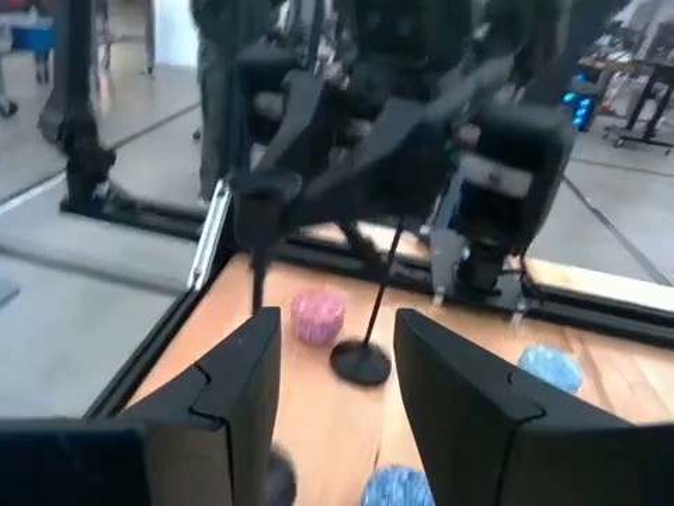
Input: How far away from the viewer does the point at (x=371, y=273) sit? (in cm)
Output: Roughly 65.2 cm.
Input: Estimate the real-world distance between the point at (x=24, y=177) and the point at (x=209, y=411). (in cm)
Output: Roughly 313.0 cm.
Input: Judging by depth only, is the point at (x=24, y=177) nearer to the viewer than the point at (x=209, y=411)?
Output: Nope.
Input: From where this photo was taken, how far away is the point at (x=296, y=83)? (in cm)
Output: Roughly 23.9 cm.
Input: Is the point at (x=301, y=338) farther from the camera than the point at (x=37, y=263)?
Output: Nope.
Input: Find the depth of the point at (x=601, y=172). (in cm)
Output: Roughly 462.6 cm.
